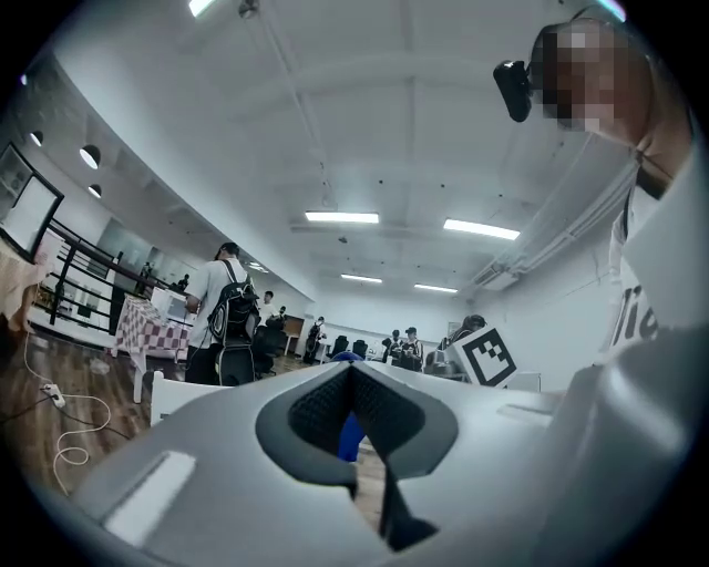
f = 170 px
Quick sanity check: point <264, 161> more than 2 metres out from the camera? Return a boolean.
true

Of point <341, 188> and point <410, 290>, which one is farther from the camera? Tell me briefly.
Point <410, 290>, by depth.

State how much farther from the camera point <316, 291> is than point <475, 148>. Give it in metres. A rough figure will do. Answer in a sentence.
Point <316, 291> is farther by 4.5 metres.

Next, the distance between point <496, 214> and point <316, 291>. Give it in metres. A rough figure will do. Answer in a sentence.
The distance is about 5.9 metres.

